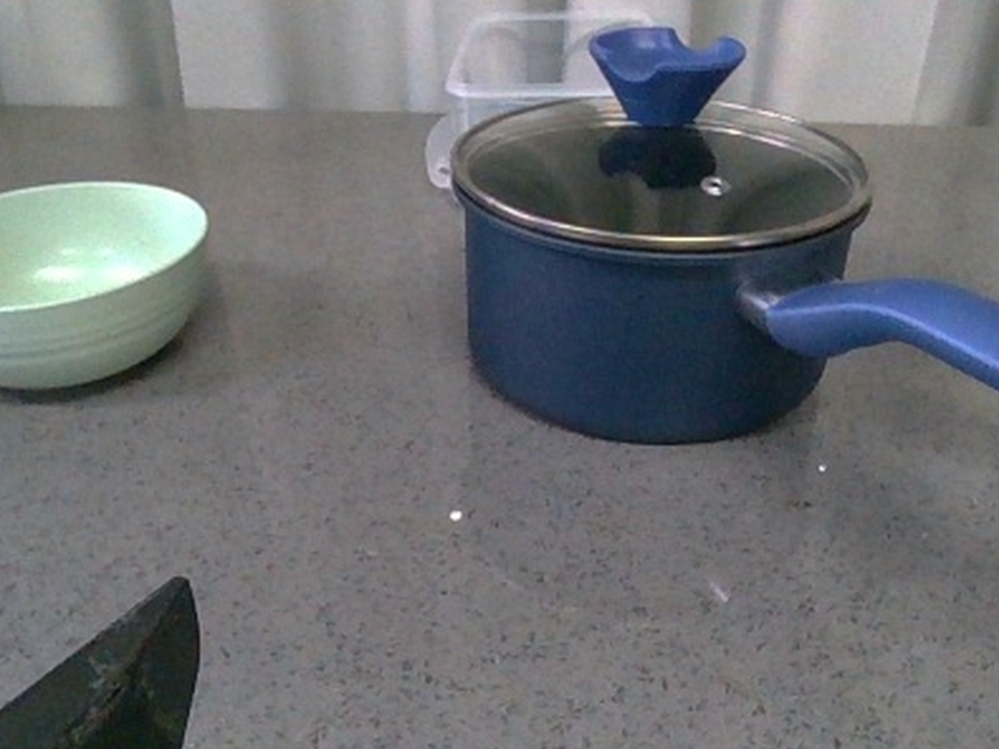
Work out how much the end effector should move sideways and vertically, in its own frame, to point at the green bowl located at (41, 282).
Go 23.0 centimetres to the left and 12.6 centimetres down.
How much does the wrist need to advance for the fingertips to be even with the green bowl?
35.6 centimetres or so.
